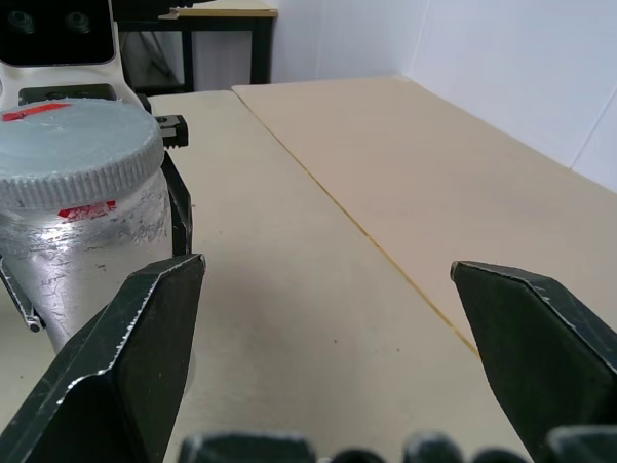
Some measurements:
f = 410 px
How much distance separates the camera from the spot at pixel <42, 67> in m? Use a full sentence.
Answer: The distance from the camera to the spot at pixel <42, 67> is 0.141 m.
Could you estimate how far the spot at pixel <118, 322> is from the camera in m? Use a full sentence.
Answer: The camera depth at the spot at pixel <118, 322> is 0.063 m.
Of the spot at pixel <72, 75> and the spot at pixel <126, 429>, which has the smaller depth? Use a full sentence.
Answer: From the camera's viewpoint, the closer of the spot at pixel <72, 75> and the spot at pixel <126, 429> is the spot at pixel <126, 429>.
From where this photo was taken, how far away is the spot at pixel <167, 346> in m? Use a full sentence.
Answer: Along the camera's viewing axis, the spot at pixel <167, 346> is 0.074 m out.
delta depth the spot at pixel <251, 133> vs the spot at pixel <323, 255> in m? Use a full sentence.
Answer: How much farther the spot at pixel <251, 133> is than the spot at pixel <323, 255> from the camera: 0.196 m.
Estimate the true distance between the spot at pixel <167, 346> and the spot at pixel <251, 133>. Answer in m. Use a full sentence.
Answer: The estimated distance from the spot at pixel <251, 133> to the spot at pixel <167, 346> is 0.552 m.
